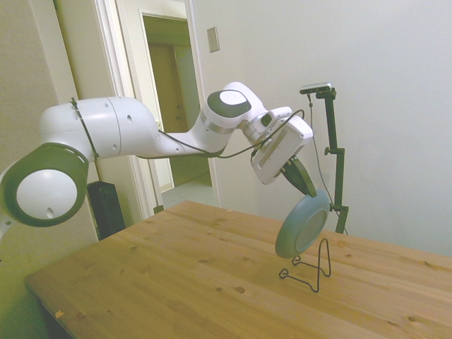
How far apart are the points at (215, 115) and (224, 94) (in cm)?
5.5
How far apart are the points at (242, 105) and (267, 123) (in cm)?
7.0
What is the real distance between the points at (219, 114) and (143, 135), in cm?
17.7
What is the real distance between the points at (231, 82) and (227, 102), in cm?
11.3
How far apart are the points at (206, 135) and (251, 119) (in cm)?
11.4
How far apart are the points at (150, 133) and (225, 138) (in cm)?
20.2
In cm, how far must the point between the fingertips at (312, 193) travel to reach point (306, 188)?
2.0
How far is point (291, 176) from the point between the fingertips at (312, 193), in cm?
6.1
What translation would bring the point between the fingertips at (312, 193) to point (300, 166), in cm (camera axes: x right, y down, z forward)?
-2.4, -6.2, 0.9
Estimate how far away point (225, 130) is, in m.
0.641
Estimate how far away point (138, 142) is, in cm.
51.6
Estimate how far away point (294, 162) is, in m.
0.625
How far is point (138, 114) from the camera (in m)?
0.501
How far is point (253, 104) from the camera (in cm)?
66.8
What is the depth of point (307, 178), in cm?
62.1
